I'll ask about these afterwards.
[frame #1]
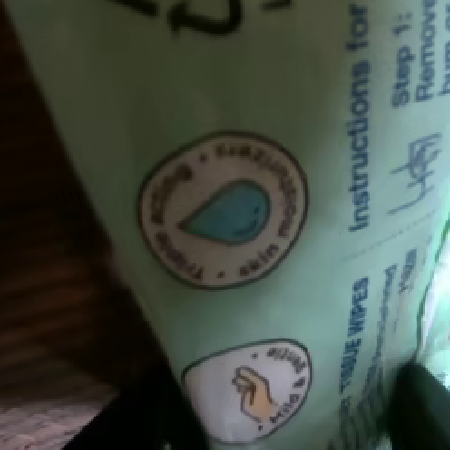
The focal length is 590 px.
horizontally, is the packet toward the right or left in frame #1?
Right.
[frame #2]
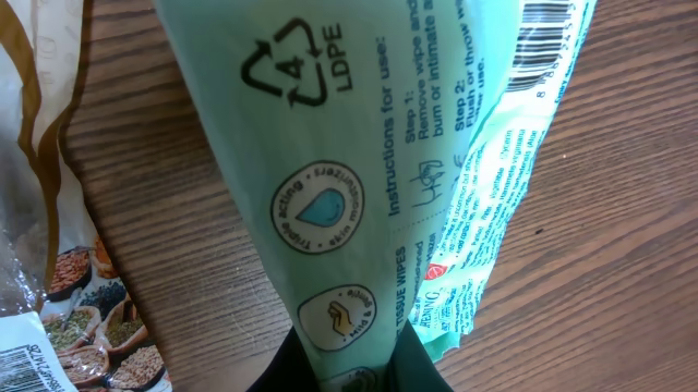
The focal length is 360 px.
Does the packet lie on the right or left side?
Left.
